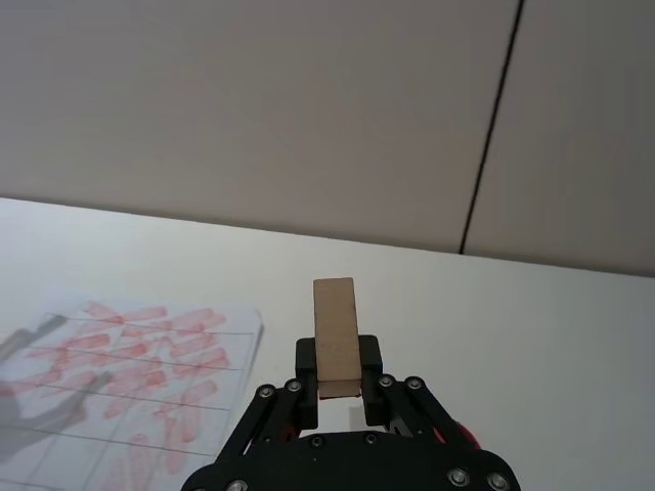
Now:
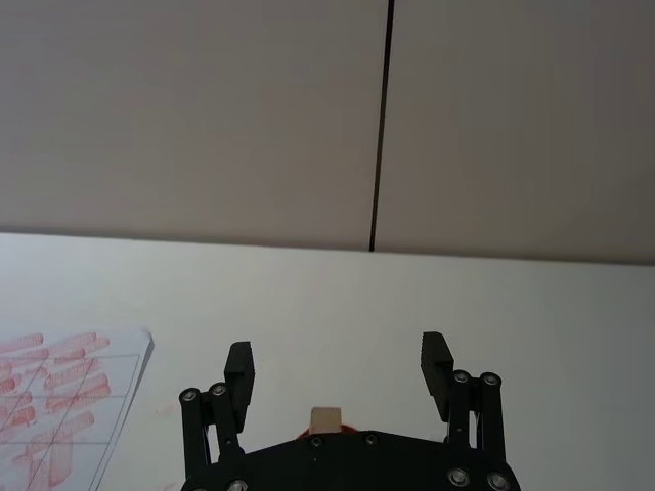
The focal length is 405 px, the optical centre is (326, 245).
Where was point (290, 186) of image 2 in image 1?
[396, 186]
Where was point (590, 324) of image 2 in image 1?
out of view
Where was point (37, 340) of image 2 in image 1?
[161, 312]
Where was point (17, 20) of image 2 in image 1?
[172, 27]
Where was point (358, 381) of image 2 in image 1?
[462, 377]
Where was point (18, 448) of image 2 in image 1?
[155, 405]
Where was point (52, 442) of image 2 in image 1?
[182, 404]
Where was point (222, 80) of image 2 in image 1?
[348, 82]
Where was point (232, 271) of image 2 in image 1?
[333, 263]
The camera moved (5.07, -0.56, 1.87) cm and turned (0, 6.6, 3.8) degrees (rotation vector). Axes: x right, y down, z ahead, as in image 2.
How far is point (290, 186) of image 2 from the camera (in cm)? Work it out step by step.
Match in image 1: (396, 186)
Lens distortion: small
Corrected for the turn = (396, 186) rotated by (0, -6.6, -3.8) degrees = (345, 184)
Parallax in x = 345 - 290 = 55 px
Pixels from centre = 345 - 326 = 19 px
Depth = (focal length · move right - pixels from centre · move ahead) / parallax = (405 · 5.07 - 19 · 1.87) / 55 = (2053.35 - 35.53) / 55 = 2017.82 / 55 = 36.7 cm
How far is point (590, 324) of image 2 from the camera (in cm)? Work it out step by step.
Match in image 1: out of view, so can't triangulate
Depth ≈ 33.3 cm
